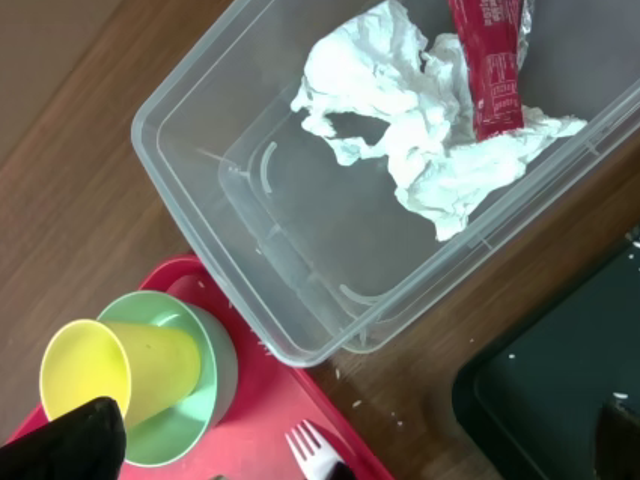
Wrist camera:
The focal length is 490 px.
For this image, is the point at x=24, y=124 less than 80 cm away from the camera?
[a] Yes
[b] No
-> a
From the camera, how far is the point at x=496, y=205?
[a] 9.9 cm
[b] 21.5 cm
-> b
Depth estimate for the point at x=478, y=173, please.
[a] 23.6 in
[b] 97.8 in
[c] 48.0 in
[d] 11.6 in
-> d
